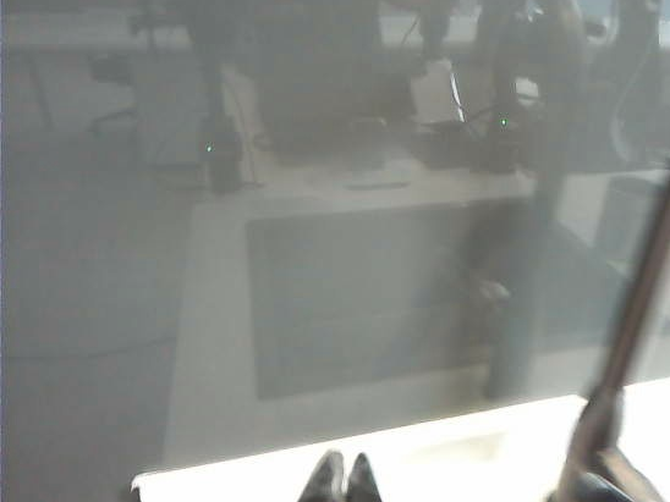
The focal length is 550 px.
Moving forward 100 mm along where it's aimed, does the hand stay short of the faucet at (x=636, y=324)?
Answer: Yes.
Give the lateral move that would center the gripper on the faucet at (x=636, y=324). Measure in millimeters. Reply in plain English.
Answer: 148 mm to the right, more or less.
